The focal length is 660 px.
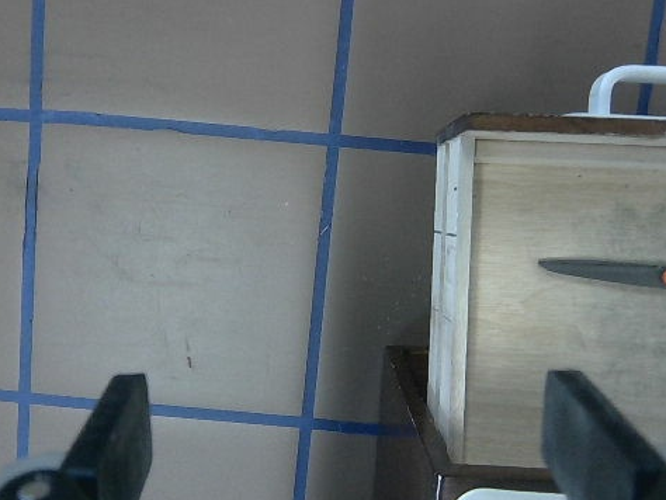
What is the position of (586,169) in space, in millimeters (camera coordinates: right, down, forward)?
(159, -51, 419)

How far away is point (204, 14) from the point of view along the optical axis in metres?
0.500

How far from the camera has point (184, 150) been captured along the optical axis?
517mm

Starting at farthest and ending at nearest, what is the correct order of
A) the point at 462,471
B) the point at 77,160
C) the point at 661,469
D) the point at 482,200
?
the point at 77,160, the point at 482,200, the point at 462,471, the point at 661,469

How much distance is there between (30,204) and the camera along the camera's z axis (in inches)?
20.43

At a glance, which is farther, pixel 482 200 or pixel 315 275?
pixel 315 275

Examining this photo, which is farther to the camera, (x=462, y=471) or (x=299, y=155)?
(x=299, y=155)

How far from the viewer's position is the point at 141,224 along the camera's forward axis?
52.5 cm

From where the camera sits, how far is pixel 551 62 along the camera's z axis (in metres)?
0.516

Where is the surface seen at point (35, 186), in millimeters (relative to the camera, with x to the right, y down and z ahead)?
(-240, -51, 517)

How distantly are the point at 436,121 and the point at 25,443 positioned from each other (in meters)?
0.434

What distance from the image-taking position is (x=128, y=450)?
12.8 centimetres

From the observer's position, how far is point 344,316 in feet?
1.782

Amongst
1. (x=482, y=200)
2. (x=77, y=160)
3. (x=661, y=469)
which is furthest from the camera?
(x=77, y=160)

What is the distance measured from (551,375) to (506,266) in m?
0.282

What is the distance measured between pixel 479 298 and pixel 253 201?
0.200 meters

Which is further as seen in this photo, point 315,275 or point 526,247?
point 315,275

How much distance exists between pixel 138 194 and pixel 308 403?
0.222 m

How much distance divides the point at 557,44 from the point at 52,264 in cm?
43.9

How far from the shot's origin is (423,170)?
52.6cm

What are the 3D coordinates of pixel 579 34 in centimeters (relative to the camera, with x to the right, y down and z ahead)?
(19.1, -16.8, 51.3)

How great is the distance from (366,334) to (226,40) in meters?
0.262

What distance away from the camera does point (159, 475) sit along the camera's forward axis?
56.0 cm
